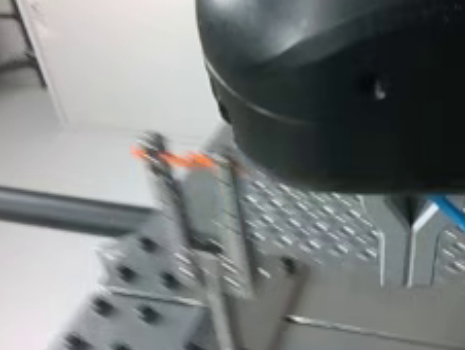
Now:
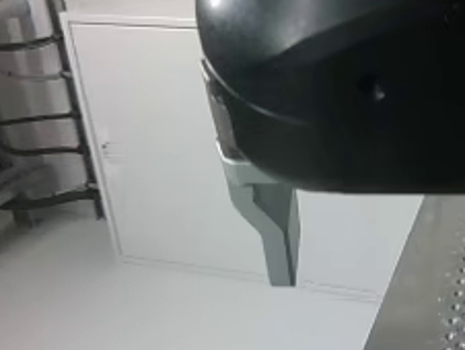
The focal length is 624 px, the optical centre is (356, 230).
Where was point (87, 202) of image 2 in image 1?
[29, 72]
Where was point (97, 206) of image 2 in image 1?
[39, 75]
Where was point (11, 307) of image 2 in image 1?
out of view
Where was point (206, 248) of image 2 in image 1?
[149, 111]
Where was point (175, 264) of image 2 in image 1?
[120, 129]
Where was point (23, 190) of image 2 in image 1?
out of view
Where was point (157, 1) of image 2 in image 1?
out of view
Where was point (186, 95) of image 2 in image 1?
out of view
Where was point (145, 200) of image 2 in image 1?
[82, 64]
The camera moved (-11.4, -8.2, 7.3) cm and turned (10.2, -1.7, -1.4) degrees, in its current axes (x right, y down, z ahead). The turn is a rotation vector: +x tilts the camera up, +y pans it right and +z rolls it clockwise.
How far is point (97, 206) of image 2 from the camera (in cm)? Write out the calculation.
Match in image 1: (39, 75)
Lens distortion: small
Corrected for the turn = (39, 75) rotated by (-10.2, 1.7, 1.4) degrees = (73, 183)
Parallax in x = 73 - 97 = -24 px
Pixels from centre = 73 - 356 = -283 px
Depth = (focal length * move right - pixels from centre * move ahead) / parallax = (624 * (-11.4) - (-283) * 7.3) / (-24) = (-7113.6 - (-2065.9)) / (-24) = -5047.7 / (-24) = 210.3 cm
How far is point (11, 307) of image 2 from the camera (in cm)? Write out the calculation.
Match in image 1: out of view, so can't triangulate
Depth by eye ~ 171.7 cm
